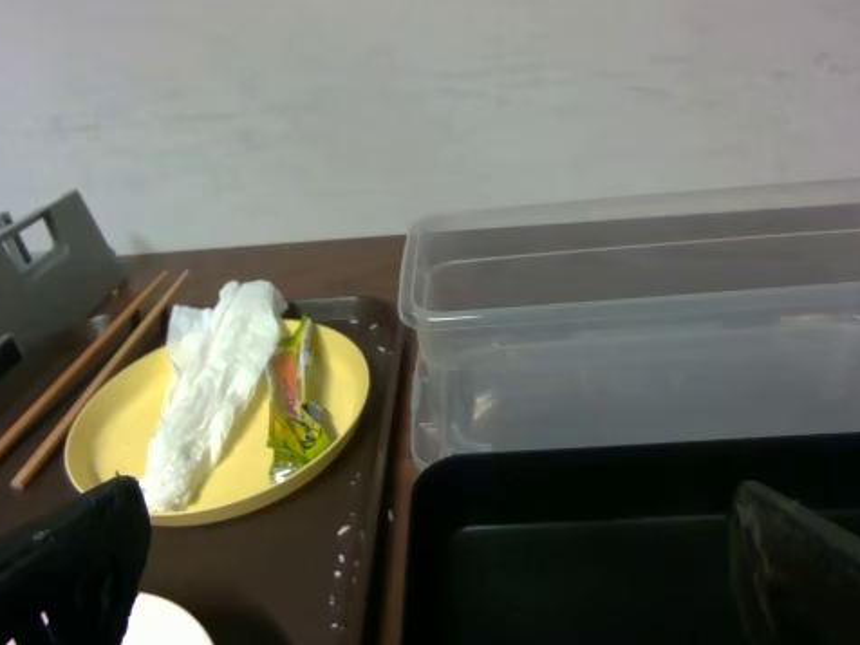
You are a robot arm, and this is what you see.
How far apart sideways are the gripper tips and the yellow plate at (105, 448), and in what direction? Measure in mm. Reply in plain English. Looks like 199 mm to the left.
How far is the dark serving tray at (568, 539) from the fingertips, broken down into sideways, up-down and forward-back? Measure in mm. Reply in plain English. The dark serving tray at (568, 539) is 66 mm to the right, 141 mm down and 139 mm forward.
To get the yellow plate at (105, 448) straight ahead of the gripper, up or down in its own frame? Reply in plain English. To aim directly at the yellow plate at (105, 448), the end effector must shift, in its own frame, down.
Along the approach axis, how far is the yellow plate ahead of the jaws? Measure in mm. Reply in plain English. About 219 mm.
